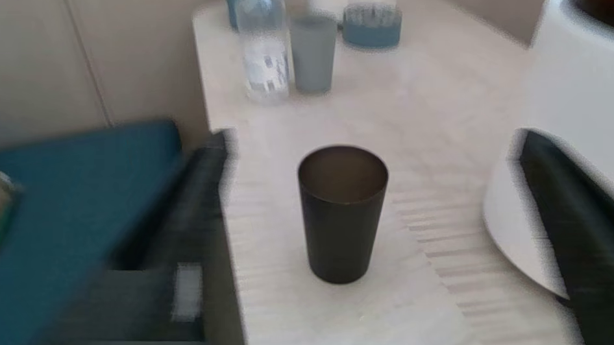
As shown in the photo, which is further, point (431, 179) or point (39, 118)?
point (39, 118)

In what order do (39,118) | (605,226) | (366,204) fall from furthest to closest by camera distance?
(39,118)
(366,204)
(605,226)

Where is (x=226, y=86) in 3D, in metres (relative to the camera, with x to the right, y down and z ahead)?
(-0.135, -0.144, 0.716)

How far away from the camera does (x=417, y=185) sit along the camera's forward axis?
51.1cm

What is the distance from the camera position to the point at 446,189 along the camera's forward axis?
50.3cm

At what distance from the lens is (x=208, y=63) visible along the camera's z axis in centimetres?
79.2

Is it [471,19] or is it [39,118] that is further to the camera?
[39,118]

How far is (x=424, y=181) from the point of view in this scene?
1.690 ft

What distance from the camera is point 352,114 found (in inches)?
25.35

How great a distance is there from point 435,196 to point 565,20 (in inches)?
9.75

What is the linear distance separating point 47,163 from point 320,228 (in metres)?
0.928

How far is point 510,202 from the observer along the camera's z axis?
1.232ft

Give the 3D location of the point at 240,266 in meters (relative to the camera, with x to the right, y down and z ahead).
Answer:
(-0.064, 0.091, 0.419)

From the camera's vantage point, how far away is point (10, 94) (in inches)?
43.15

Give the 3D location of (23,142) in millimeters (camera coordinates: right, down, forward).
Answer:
(-762, -82, 1178)

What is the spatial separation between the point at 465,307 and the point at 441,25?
0.738 metres

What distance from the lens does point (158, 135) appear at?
1.120 metres

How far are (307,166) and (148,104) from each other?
3.263ft

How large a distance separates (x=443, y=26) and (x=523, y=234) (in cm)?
68.7

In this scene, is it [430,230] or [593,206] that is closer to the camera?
[593,206]

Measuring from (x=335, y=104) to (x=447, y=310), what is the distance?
38.1 centimetres

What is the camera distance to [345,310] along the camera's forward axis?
0.377m

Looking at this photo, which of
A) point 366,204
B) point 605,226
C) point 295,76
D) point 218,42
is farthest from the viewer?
point 218,42
